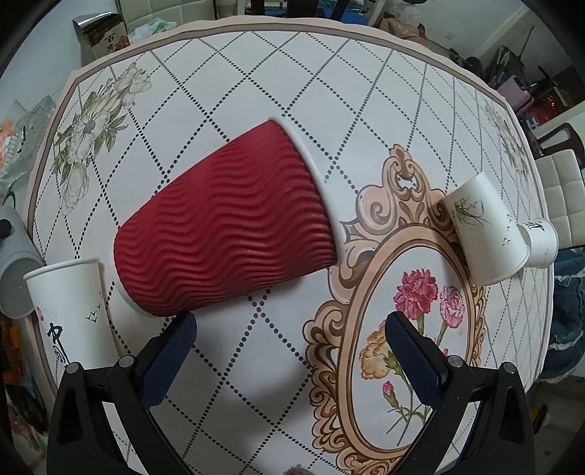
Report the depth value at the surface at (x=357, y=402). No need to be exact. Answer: 0.15 m
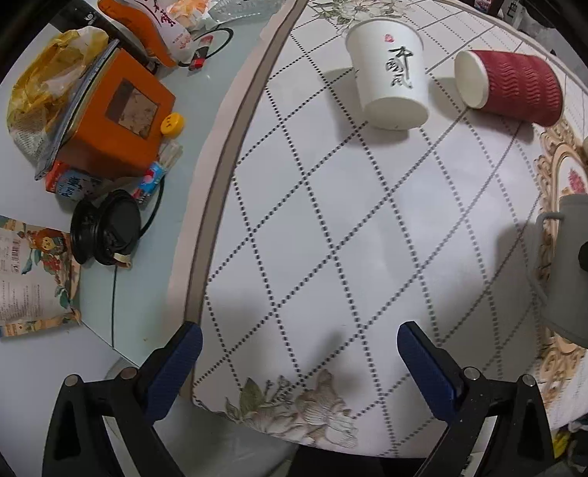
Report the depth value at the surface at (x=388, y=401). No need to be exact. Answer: 0.15 m
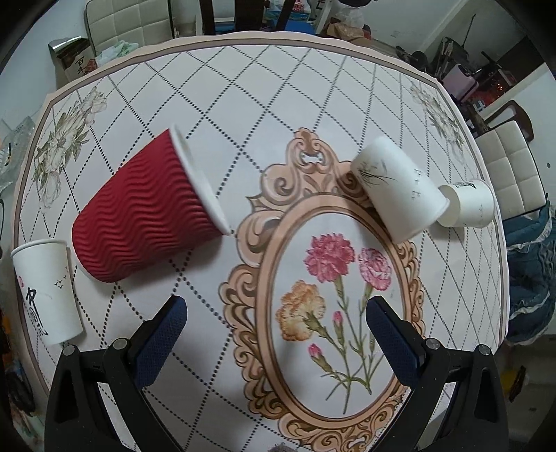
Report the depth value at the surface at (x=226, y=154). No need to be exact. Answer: 0.19 m
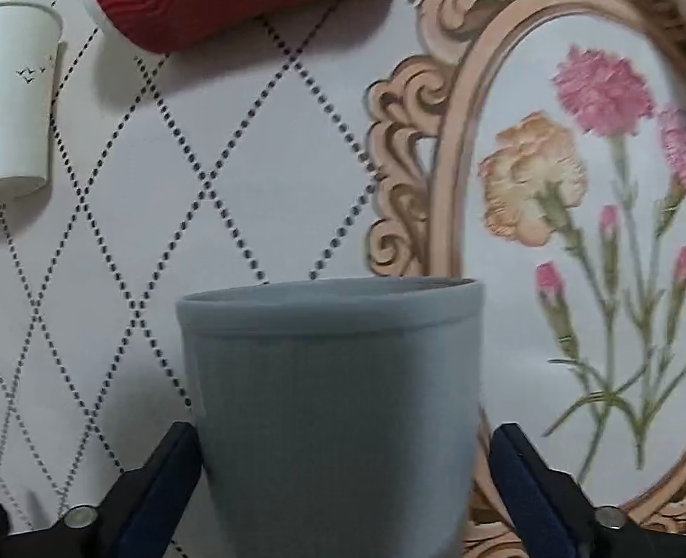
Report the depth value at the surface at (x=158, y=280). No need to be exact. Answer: 0.17 m
